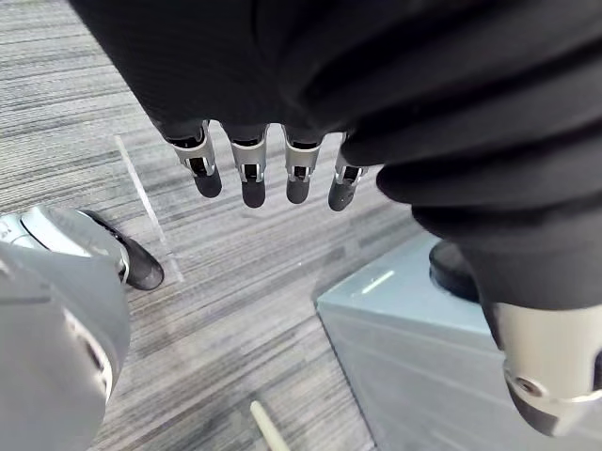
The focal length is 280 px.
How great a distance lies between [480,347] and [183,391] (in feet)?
1.698

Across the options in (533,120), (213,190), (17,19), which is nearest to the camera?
(533,120)

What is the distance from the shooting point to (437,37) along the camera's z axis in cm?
4.5

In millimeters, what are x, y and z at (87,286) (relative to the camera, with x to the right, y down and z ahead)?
(-186, 43, 239)

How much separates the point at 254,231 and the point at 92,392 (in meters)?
0.441

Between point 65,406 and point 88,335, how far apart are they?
4.6cm

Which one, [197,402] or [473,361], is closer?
[473,361]

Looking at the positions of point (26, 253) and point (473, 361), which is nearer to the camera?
point (26, 253)

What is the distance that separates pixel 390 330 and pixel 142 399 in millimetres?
463

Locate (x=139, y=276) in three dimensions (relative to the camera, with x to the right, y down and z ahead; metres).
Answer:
(-0.296, 0.074, 0.500)

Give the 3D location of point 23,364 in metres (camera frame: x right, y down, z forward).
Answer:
(-0.160, 0.073, 0.159)

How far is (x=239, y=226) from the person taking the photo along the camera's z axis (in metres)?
0.617

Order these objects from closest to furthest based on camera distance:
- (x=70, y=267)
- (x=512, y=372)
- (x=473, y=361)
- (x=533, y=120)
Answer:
(x=533, y=120) < (x=512, y=372) < (x=70, y=267) < (x=473, y=361)

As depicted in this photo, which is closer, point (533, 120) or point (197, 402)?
point (533, 120)

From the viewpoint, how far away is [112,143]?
0.529 meters

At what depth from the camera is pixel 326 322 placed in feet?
2.165

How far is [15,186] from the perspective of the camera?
467 mm

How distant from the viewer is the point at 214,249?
592mm

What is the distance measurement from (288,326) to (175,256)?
28.3cm

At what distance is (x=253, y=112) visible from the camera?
0.078 meters

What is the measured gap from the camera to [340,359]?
0.687 m

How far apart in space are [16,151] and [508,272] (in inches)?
26.97

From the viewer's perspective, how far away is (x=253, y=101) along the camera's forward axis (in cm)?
7.4
